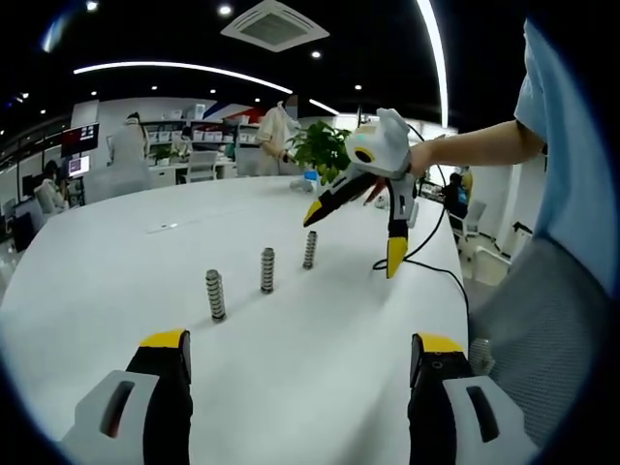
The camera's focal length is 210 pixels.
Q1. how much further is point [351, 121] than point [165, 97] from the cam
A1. 1.78 m

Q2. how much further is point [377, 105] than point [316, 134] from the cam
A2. 3.57 m

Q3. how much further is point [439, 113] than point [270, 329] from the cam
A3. 3.27 m

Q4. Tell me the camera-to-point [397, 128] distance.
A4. 0.19 m

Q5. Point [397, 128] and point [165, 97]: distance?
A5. 6.06 m

